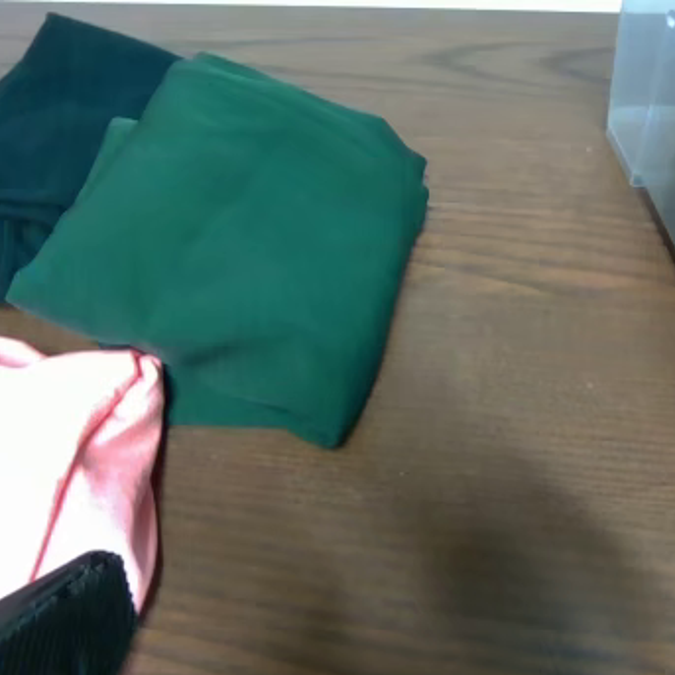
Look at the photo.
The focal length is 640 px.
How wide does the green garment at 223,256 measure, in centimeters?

Around 12.5 cm, I'd say.

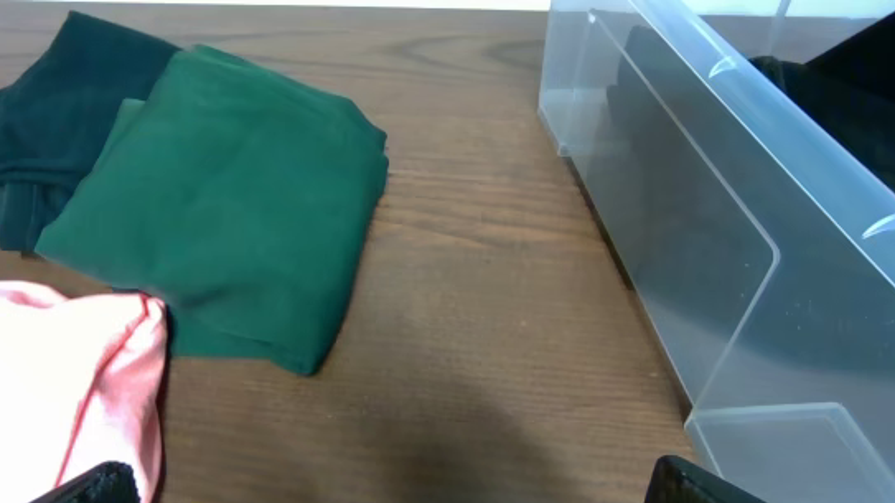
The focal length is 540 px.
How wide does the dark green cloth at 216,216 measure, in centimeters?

Around 12.4 cm, I'd say.

